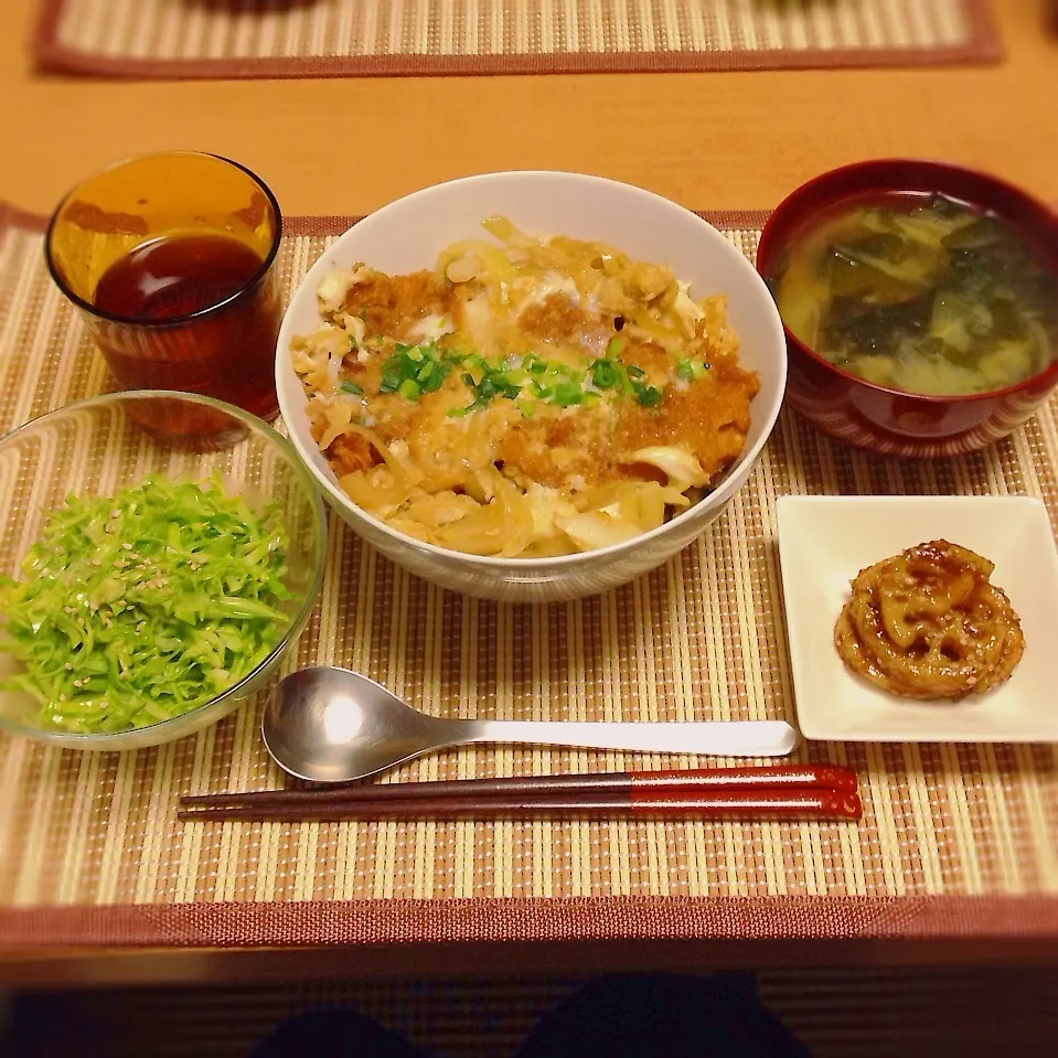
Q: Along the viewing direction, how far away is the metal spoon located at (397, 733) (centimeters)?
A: 46.4 centimeters.
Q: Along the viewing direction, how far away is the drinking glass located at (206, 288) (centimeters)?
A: 52.8 centimeters.
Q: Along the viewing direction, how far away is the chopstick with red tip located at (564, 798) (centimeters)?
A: 45.3 centimeters.
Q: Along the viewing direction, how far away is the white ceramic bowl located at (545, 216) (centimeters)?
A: 52.0 centimeters.
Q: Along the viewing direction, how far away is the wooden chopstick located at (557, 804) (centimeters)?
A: 45.2 centimeters.
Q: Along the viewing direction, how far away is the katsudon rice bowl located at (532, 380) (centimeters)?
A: 48.7 centimeters.
